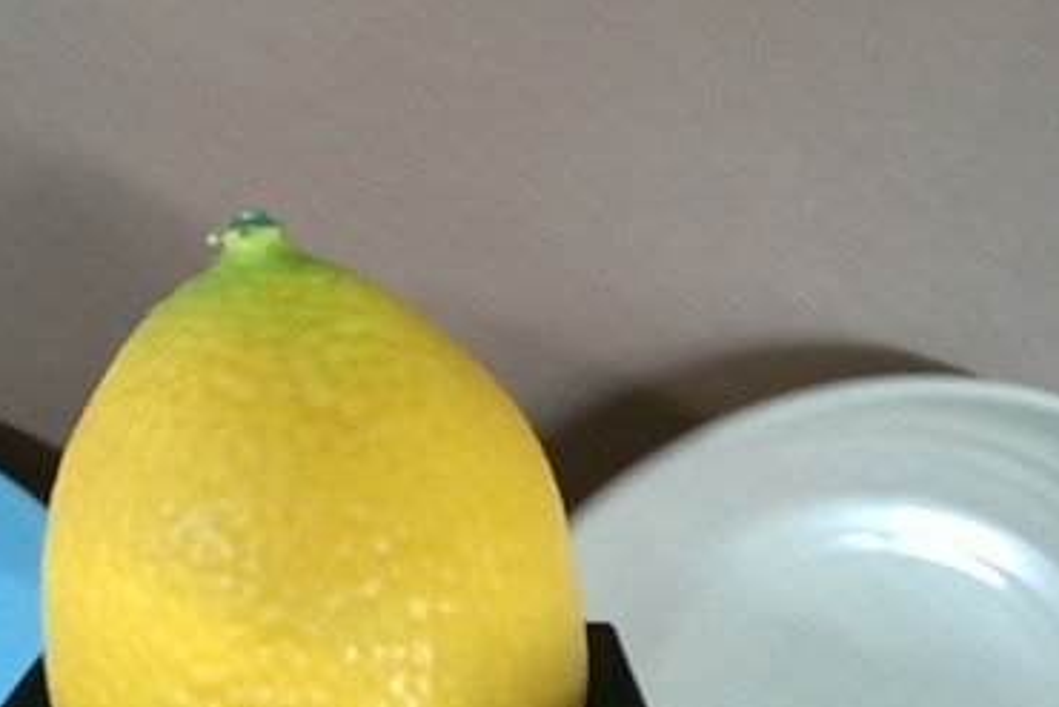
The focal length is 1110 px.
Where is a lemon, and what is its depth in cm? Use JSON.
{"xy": [310, 599], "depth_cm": 10.9}
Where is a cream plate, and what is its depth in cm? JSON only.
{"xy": [971, 591], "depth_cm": 23.1}
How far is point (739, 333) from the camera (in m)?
0.23
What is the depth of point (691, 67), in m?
0.23
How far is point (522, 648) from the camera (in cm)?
11.8
